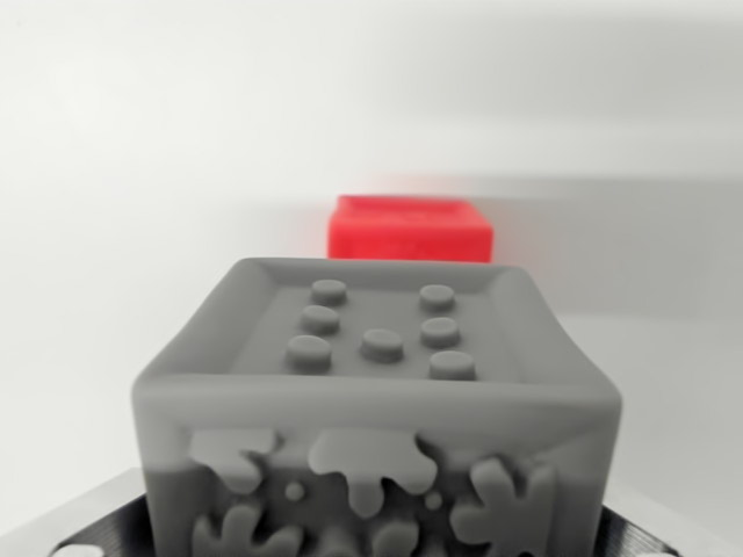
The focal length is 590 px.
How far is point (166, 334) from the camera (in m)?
0.252
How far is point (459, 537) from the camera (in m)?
0.075
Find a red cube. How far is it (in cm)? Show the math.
Location: (426, 229)
Edges: (330, 226), (492, 230)
Size in the image = √((492 - 330)² + (230 - 226)²) = 162 px
True size ≈ 5.2 cm
Distance from the camera = focal length · true size / size in the image = 590 · 5.2 / 162 = 18.9 cm
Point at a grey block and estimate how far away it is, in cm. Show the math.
Location: (424, 417)
Edges: (135, 407), (620, 407)
Size in the image = 620 - 135 = 485 px
True size ≈ 5.8 cm
Distance from the camera = focal length · true size / size in the image = 590 · 5.8 / 485 = 7.1 cm
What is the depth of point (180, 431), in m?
0.071
